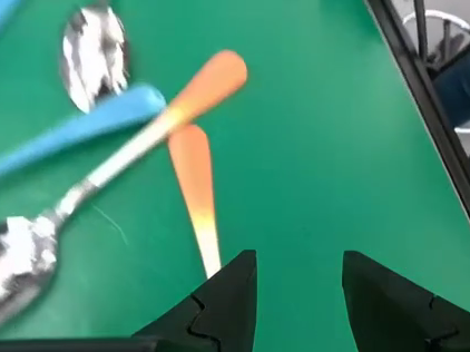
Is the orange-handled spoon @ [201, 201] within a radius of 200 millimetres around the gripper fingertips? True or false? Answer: True.
